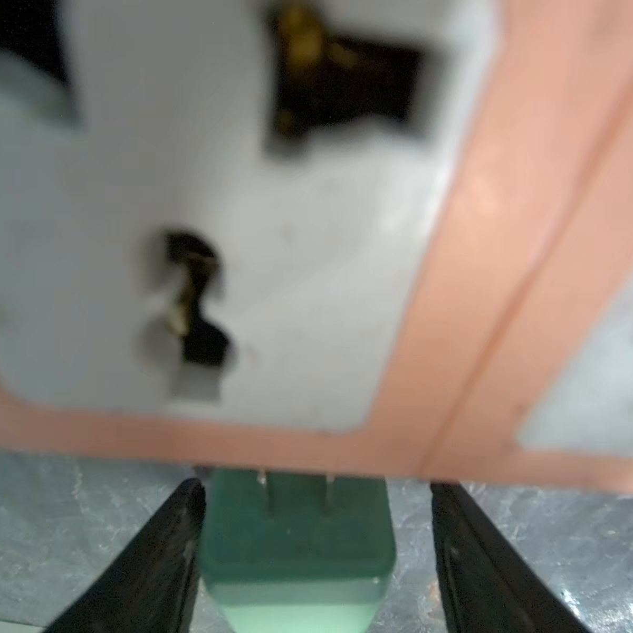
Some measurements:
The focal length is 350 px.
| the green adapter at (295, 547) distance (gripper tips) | 25 millimetres |
